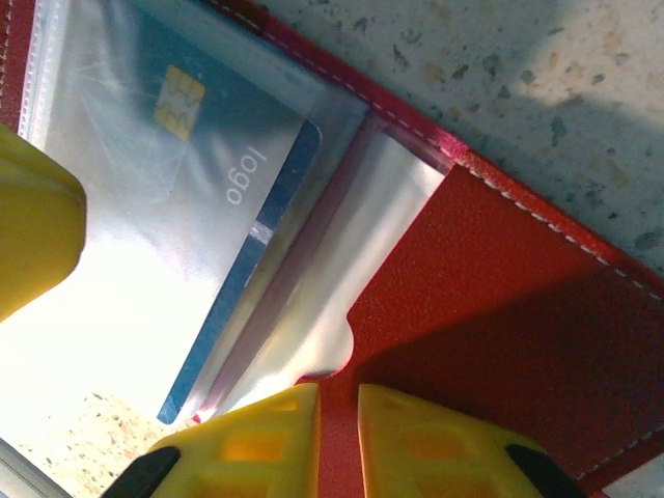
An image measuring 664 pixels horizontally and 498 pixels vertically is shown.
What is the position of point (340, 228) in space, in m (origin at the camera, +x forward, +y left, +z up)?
(0.082, -0.001, 0.005)

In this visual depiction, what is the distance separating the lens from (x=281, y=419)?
73mm

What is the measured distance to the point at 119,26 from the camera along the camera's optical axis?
2.87 inches

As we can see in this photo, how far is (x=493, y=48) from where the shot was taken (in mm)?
65

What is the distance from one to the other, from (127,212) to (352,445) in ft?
0.246

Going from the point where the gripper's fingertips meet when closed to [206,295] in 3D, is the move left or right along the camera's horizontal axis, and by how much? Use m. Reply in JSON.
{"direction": "left", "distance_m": 0.028}

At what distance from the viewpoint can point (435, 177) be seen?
0.072 m

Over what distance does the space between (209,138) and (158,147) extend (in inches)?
0.47

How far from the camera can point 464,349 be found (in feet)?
0.260

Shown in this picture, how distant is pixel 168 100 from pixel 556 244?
0.073m

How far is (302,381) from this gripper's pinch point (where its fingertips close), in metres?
0.010

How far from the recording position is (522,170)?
0.228 ft

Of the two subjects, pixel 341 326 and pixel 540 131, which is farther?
pixel 341 326

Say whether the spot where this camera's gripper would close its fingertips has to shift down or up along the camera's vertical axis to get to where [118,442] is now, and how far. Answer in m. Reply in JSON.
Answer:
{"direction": "down", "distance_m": 0.032}

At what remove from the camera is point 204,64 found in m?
0.070

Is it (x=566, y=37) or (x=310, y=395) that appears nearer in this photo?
(x=566, y=37)

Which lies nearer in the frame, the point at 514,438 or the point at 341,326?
the point at 514,438

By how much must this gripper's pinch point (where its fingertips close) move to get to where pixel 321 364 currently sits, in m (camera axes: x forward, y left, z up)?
(0.000, 0.004, 0.009)

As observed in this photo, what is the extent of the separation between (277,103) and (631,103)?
5.5 centimetres

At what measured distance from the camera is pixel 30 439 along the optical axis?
0.162 meters

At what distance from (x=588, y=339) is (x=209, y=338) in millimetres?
76

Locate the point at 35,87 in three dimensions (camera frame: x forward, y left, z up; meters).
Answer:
(0.087, 0.064, 0.036)

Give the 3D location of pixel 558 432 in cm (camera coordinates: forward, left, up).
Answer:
(7.9, -4.4, -3.5)

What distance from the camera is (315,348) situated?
0.092 meters

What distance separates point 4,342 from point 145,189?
110 mm
